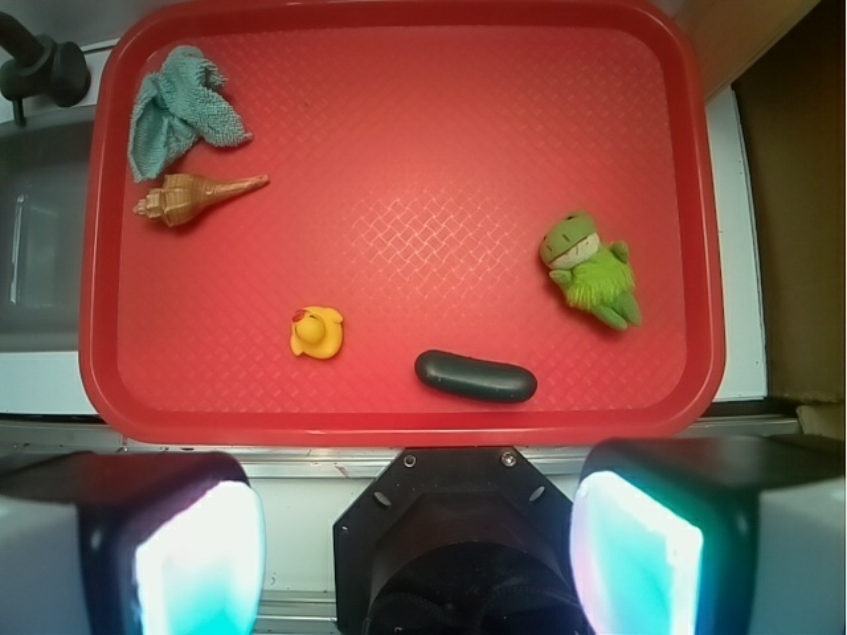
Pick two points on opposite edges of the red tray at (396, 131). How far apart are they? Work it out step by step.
True span ≈ 46.7 cm
Edges: (86, 224), (713, 224)
Apparent span = 713 - 86 = 627 px
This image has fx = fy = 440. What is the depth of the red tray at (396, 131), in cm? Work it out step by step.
Depth = focal length * true span / apparent span = 440 * 46.7 / 627 = 32.8 cm
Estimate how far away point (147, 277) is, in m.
0.324
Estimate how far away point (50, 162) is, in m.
0.358
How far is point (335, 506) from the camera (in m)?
0.322
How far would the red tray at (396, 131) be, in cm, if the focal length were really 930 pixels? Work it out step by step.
Depth = focal length * true span / apparent span = 930 * 46.7 / 627 = 69.3 cm
